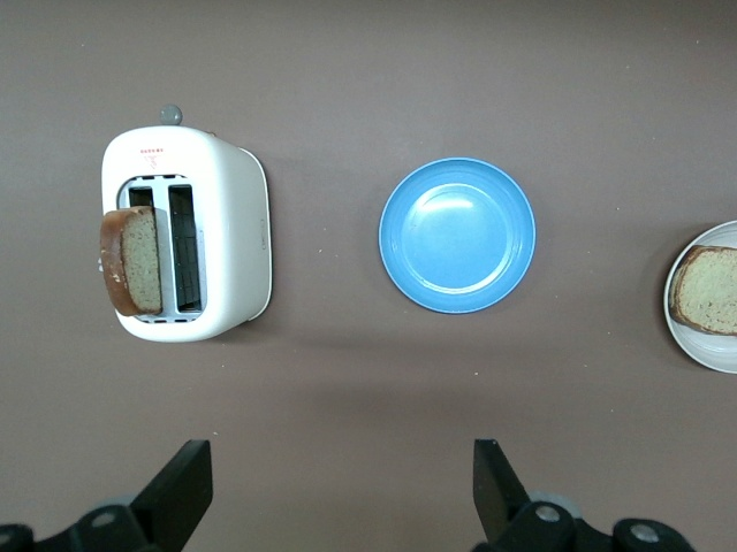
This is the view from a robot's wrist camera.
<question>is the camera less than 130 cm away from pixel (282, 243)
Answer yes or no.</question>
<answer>Yes</answer>
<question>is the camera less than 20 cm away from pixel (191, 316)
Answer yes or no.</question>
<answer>No</answer>
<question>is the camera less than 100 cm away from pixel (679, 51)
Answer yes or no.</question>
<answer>Yes</answer>
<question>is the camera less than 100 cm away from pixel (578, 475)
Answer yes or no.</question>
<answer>Yes</answer>
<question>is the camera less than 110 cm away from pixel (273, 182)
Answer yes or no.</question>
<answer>Yes</answer>
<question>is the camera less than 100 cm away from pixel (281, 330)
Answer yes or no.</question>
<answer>Yes</answer>
